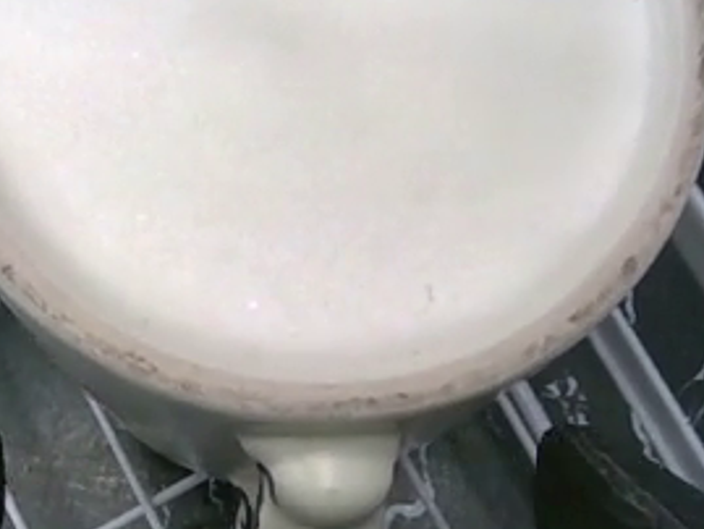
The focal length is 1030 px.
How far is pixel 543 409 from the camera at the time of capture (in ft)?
0.899

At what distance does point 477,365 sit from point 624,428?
175 millimetres

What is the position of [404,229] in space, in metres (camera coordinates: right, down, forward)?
(0.006, -0.004, 0.120)

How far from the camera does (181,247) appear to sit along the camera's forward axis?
0.384ft

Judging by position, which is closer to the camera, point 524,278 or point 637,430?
point 524,278

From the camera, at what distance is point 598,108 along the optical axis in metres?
0.126

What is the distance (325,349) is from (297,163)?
2.3 cm

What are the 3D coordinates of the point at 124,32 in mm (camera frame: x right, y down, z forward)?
(-27, -28, 124)

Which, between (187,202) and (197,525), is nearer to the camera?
(187,202)

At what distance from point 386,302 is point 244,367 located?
0.058 feet

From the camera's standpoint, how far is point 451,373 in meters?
0.113

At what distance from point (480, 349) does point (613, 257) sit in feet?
0.063

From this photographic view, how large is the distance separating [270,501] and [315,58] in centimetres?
5.3

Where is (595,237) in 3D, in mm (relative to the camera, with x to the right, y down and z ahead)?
(28, -3, 120)

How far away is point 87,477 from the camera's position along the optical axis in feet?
0.846

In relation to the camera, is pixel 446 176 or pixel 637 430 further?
pixel 637 430

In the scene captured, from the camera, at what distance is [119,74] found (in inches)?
4.83

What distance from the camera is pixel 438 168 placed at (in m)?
0.123

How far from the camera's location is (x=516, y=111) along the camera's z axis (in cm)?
12.6

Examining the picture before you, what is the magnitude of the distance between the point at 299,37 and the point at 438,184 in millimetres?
25

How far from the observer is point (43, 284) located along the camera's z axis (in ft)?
0.370
